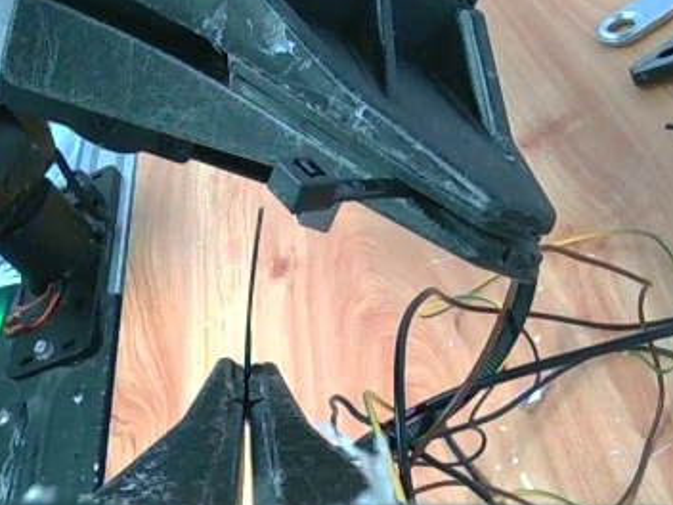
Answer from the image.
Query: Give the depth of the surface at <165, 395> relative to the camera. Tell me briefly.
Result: Roughly 41.7 cm from the viewpoint.
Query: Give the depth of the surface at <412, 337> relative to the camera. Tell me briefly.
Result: Roughly 37.9 cm from the viewpoint.
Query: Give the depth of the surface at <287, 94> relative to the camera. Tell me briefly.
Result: Roughly 14.2 cm from the viewpoint.
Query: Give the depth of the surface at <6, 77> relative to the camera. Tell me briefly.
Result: Roughly 15.6 cm from the viewpoint.
